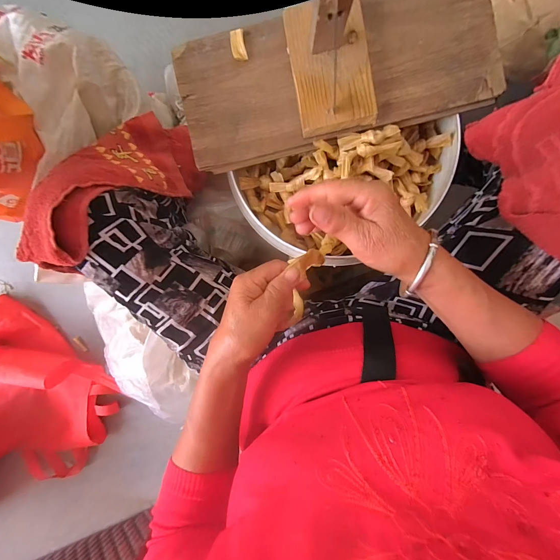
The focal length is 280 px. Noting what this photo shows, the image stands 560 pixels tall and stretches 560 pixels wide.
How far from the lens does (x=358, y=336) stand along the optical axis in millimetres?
315

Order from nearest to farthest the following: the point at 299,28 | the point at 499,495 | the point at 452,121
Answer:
the point at 499,495 < the point at 299,28 < the point at 452,121

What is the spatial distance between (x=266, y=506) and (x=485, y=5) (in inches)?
22.12

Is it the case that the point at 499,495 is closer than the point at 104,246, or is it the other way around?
the point at 499,495

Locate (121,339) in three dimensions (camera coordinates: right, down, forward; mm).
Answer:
(-309, 116, 553)

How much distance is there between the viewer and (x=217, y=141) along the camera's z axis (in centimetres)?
36.5

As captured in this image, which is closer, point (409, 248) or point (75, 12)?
point (409, 248)

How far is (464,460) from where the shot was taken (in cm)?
18.7

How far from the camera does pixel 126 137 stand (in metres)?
0.429

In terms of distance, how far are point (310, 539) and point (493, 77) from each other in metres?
0.496

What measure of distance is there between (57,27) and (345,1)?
0.389 metres

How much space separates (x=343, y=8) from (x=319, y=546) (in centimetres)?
43.3

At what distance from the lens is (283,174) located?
41.1 centimetres

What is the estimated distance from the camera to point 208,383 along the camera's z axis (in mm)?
271

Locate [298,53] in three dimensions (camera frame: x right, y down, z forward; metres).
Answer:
(0.022, -0.269, 0.336)

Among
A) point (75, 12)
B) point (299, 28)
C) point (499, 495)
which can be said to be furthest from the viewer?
point (75, 12)

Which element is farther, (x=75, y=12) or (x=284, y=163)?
(x=75, y=12)

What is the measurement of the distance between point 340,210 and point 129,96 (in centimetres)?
43.5

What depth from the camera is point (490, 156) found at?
31.9cm

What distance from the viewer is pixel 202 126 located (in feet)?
1.200

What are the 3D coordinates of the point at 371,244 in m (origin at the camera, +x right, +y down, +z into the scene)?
(0.076, -0.029, 0.234)

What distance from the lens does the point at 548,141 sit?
27.9 centimetres

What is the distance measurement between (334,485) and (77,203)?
36.6 centimetres
